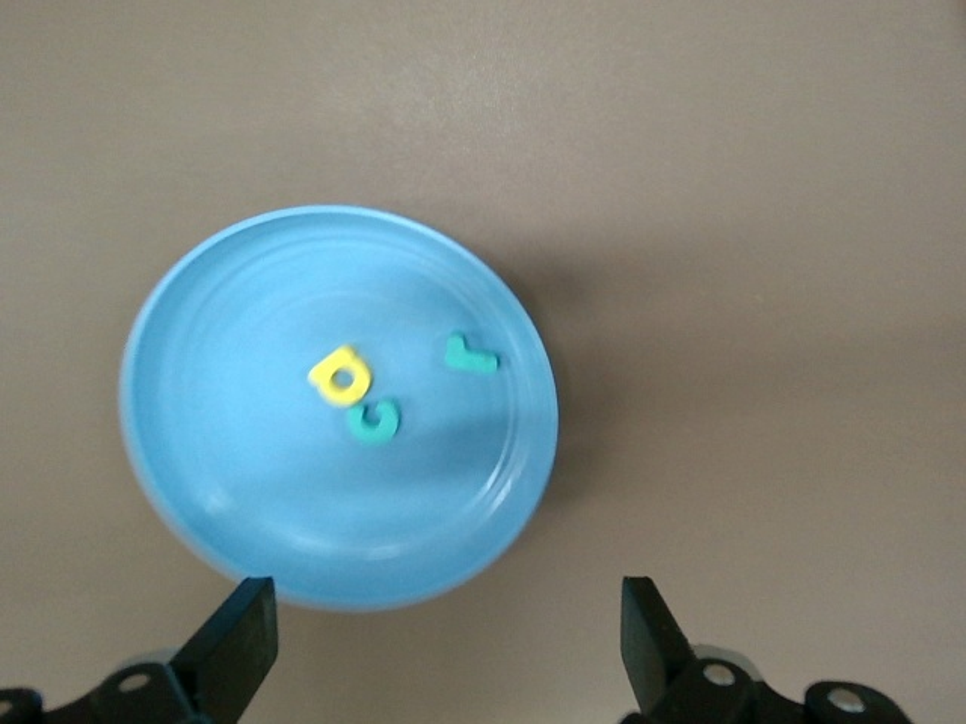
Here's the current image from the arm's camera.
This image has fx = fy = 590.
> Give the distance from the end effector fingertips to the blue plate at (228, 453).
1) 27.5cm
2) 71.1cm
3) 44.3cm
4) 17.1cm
4
